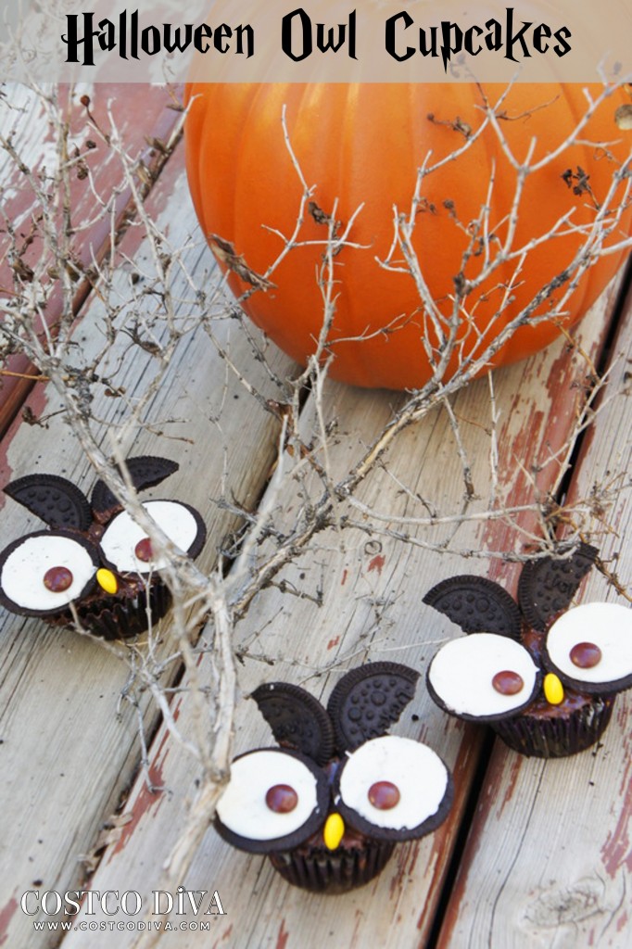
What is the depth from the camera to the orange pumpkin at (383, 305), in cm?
87.0
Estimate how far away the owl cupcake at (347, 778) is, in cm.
78.8
